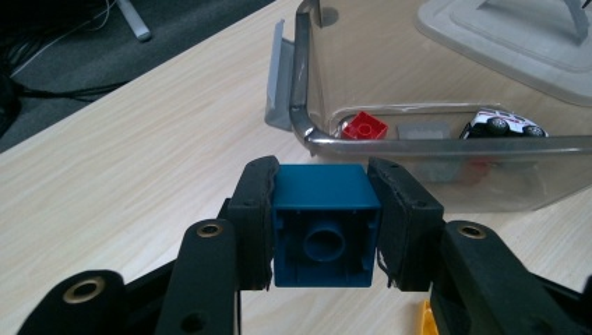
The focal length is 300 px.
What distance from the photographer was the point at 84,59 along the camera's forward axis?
147.0 centimetres

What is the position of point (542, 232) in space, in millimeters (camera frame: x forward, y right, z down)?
(253, 208, 54)

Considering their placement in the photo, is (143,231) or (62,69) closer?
(143,231)

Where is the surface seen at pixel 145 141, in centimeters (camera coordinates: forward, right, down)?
(34.9, -17.3, -3.0)

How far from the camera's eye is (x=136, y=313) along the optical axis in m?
0.062

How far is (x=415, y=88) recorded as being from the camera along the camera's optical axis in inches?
13.68

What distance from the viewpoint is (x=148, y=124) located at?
363 mm

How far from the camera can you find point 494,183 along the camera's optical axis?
0.206 m

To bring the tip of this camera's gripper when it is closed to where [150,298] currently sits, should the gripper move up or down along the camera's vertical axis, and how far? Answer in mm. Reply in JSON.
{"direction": "down", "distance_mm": 21}

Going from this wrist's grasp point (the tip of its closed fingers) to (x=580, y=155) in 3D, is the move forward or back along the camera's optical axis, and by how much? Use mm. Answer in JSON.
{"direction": "forward", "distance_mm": 36}

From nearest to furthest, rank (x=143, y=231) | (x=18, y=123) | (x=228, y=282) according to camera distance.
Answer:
(x=228, y=282)
(x=143, y=231)
(x=18, y=123)

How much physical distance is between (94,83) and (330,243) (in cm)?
163.0

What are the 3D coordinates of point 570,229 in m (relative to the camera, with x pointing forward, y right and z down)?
(0.252, 0.230, 0.052)

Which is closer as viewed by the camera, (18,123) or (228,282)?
(228,282)

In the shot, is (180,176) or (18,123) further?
(18,123)

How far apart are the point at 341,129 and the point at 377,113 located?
0.146 feet

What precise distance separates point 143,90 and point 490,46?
43.6cm

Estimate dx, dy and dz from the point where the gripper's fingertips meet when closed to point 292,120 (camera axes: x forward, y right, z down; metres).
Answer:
(0.064, -0.012, -0.035)

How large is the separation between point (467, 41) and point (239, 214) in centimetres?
39.8

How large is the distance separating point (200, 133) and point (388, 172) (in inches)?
11.38

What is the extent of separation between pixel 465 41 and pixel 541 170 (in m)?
0.244

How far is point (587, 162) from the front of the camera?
174 millimetres

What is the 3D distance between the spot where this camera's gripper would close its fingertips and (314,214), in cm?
2.1

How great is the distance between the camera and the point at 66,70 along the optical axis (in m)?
1.438

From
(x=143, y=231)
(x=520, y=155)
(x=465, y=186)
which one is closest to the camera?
(x=520, y=155)

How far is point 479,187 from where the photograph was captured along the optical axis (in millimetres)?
215

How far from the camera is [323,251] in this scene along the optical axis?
9.5 centimetres
